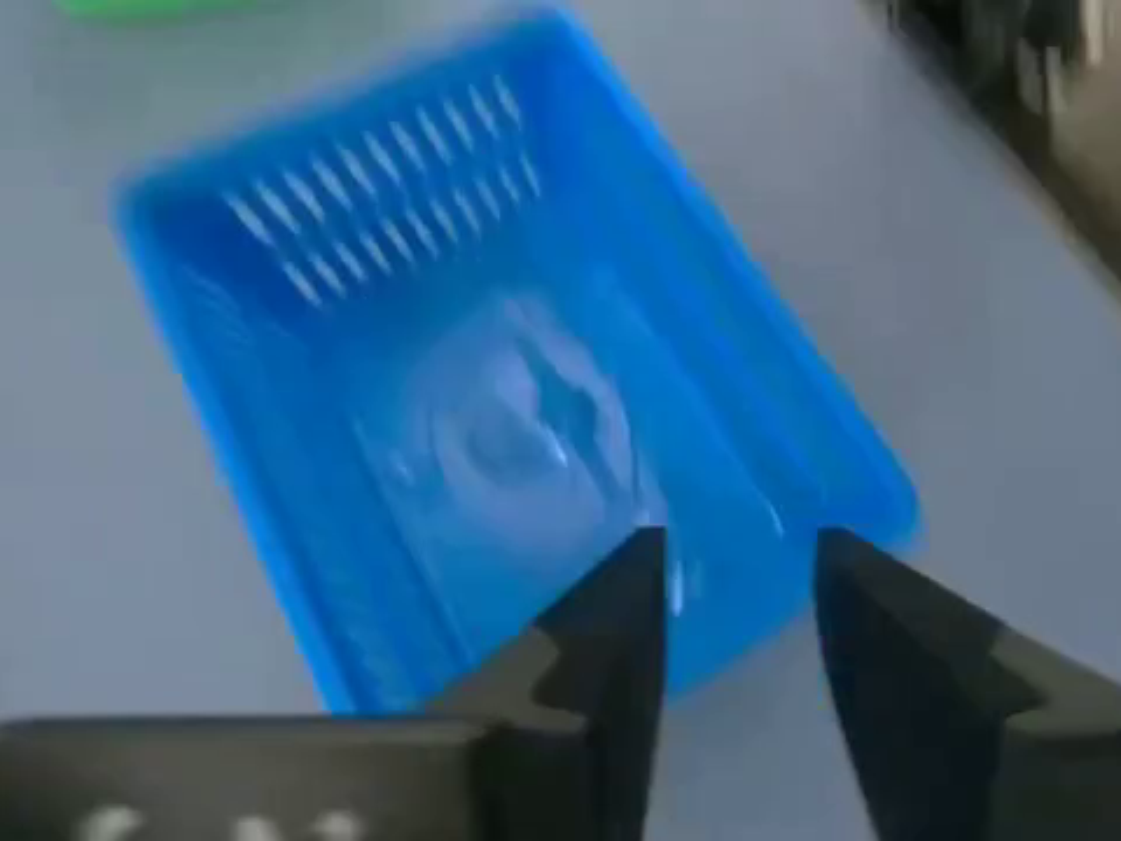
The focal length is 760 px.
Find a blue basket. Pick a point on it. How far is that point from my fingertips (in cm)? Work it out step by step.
Where the fingertips would meet: at (744, 559), depth ≈ 11.0 cm
Blue basket: at (505, 370), depth ≈ 22.1 cm
Forward = object depth - fingertip depth = 22.1 - 11.0 = 11.1 cm
Right of the fingertips ≈ -5.9 cm
Down from the fingertips ≈ -3.6 cm
Straight-line distance = sqrt(forward^2 + right^2 + down^2) = sqrt(11.1^2 + (-5.9)^2 + (-3.6)^2) = 13.1 cm
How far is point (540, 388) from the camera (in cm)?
22.0
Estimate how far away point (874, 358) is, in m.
0.229
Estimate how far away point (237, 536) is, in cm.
20.2
